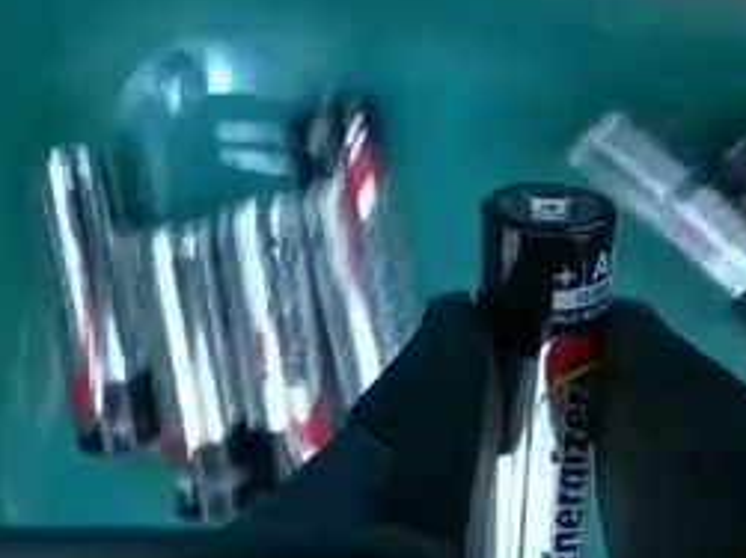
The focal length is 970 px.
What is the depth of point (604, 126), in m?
0.153
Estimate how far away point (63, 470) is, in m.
0.166
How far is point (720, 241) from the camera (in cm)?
15.3
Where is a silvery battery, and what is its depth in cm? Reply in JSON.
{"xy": [93, 262], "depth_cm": 15.3}
